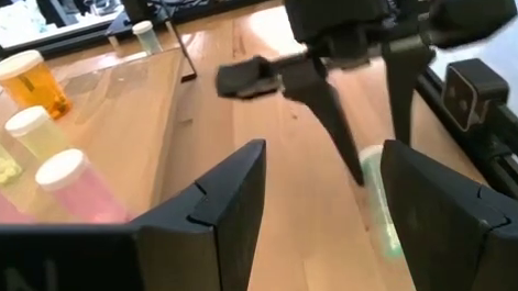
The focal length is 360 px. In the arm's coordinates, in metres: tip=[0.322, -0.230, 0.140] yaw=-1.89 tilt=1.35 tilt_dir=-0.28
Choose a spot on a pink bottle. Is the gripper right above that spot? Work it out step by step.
Pink bottle: pixel (69, 178)
Where the gripper would land: below the picture
Error right in the picture ≈ -0.149 m
Error up in the picture ≈ 0.066 m
Picture right, in the arm's axes = (cos(yaw), sin(yaw)) = (cos(-1.89), sin(-1.89)) = (-0.314, -0.949)
Picture up, in the arm's axes = (-sin(yaw), cos(yaw)) = (0.949, -0.314)
Move = error right * picture right + error up * picture up = -0.149 * (-0.314, -0.949) + 0.066 * (0.949, -0.314) = (0.109, 0.121) m
New position = tip + move = (0.322, -0.230) + (0.109, 0.121) = (0.431, -0.109) m
Length of the move = sqrt(0.109^2 + 0.121^2) = 0.163 m
Lined up (within 0.02 m)? 0.163 >= 0.02, so no
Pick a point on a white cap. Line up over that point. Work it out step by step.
White cap: pixel (22, 62)
Where the gripper would land: below the picture
Error right in the picture ≈ -0.288 m
Error up in the picture ≈ 0.232 m
Picture right, in the arm's axes = (cos(yaw), sin(yaw)) = (cos(-1.89), sin(-1.89)) = (-0.314, -0.949)
Picture up, in the arm's axes = (-sin(yaw), cos(yaw)) = (0.949, -0.314)
Move = error right * picture right + error up * picture up = -0.288 * (-0.314, -0.949) + 0.232 * (0.949, -0.314) = (0.311, 0.200) m
New position = tip + move = (0.322, -0.230) + (0.311, 0.200) = (0.633, -0.030) m
Length of the move = sqrt(0.311^2 + 0.200^2) = 0.370 m
Lined up before moving (within 0.02 m)? 0.370 >= 0.02, so no
